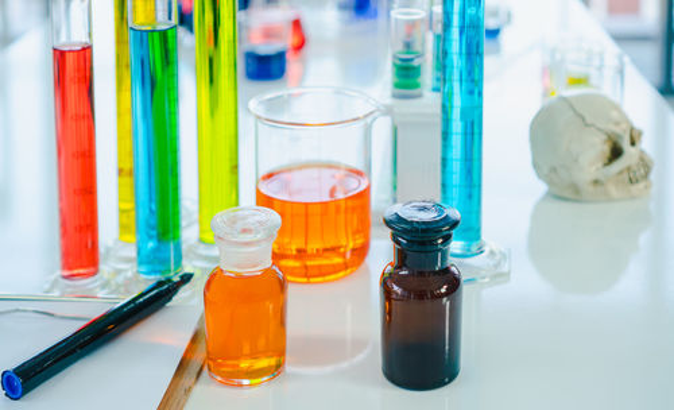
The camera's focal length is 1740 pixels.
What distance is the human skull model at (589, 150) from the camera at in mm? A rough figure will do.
1176
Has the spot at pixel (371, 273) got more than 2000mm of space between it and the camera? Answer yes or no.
No
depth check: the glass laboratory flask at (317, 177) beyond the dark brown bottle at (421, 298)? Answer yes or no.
Yes
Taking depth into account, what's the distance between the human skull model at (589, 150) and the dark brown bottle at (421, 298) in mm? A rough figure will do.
282
